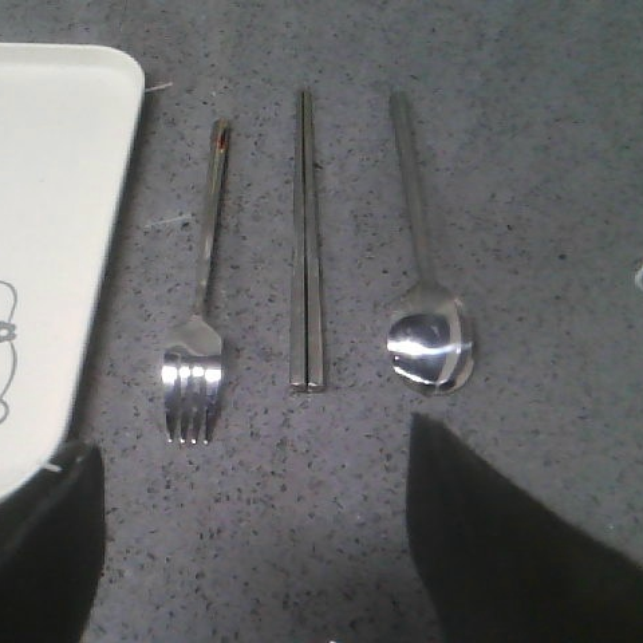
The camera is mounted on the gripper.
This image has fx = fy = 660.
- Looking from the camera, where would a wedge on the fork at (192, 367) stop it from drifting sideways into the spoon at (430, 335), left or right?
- Right.
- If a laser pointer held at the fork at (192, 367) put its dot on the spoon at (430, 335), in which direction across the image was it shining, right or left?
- Right.
